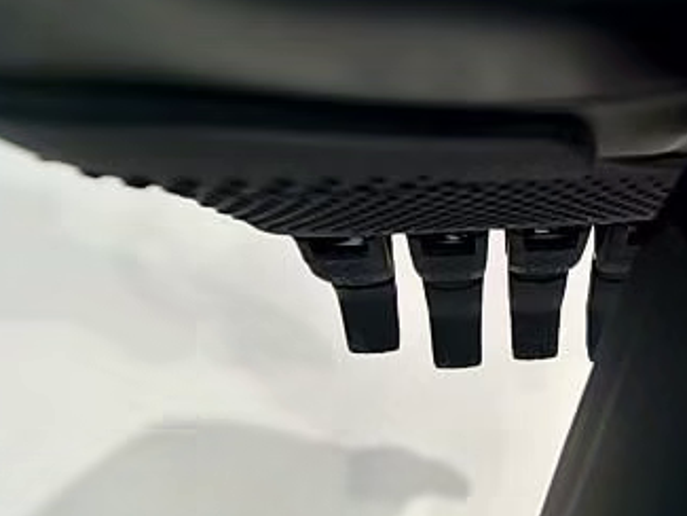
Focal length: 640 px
Estimate depth: the spot at pixel (605, 195). I need it in mm. Roughly is fine. Say it as you would aloud.
seventy-five millimetres
Relative to the camera, is the spot at pixel (32, 9) farther off than the spot at pixel (440, 286)?
no
The spot at pixel (652, 349) or the spot at pixel (252, 208), which one's closer?
the spot at pixel (652, 349)
The spot at pixel (134, 149) to the spot at pixel (252, 208), how far (mm)? Roughly is fine. Say it as you would aloud.
twenty-two millimetres
In this photo, does the spot at pixel (134, 149) lie less than 31 millimetres from the point the shot was taken from?
no
Estimate how far the spot at pixel (440, 286) lies from the spot at pixel (32, 9) in the physical scene. I need it in mm. Roughly is fine. Say it as you would aloud.
one hundred millimetres
Range to the spot at pixel (637, 113) (mm)? Roughly is fine. Say it as you would aloud.
fifty-seven millimetres
